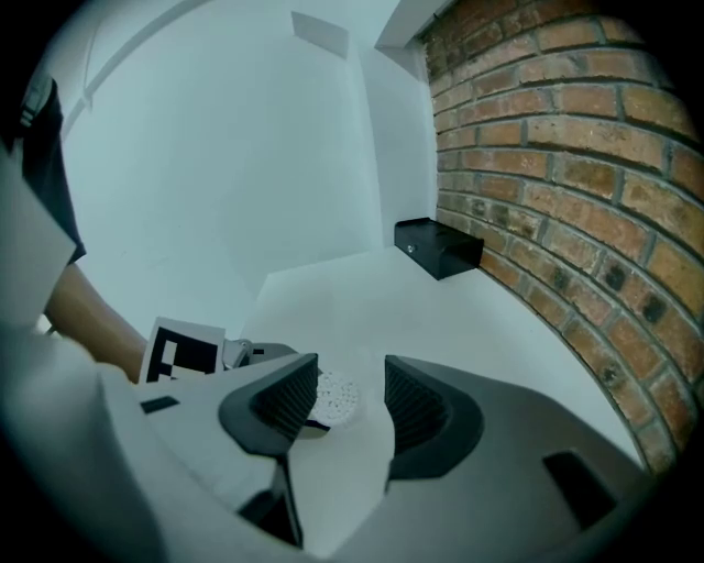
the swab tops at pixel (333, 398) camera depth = 14.0 cm.
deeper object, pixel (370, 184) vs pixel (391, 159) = Pixel (370, 184).
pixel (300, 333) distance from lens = 30.6 cm.
